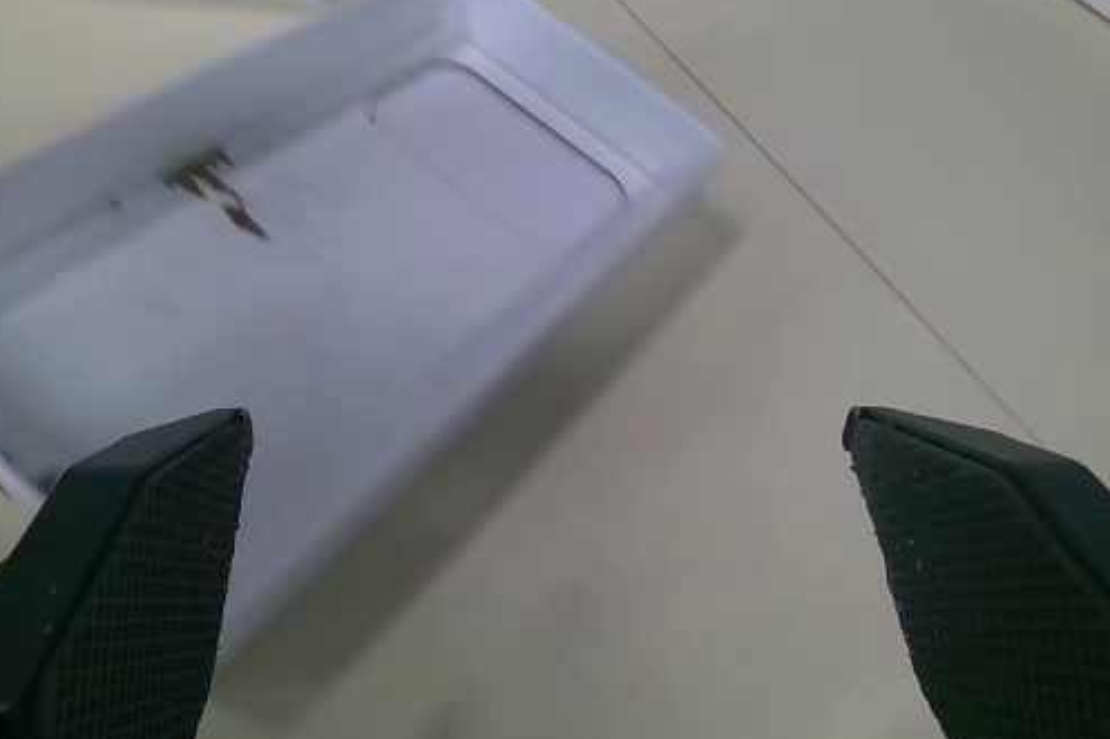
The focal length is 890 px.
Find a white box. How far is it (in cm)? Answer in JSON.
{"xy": [452, 166], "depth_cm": 26.1}
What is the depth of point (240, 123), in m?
0.24
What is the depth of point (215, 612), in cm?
8.8
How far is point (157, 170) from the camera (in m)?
0.23
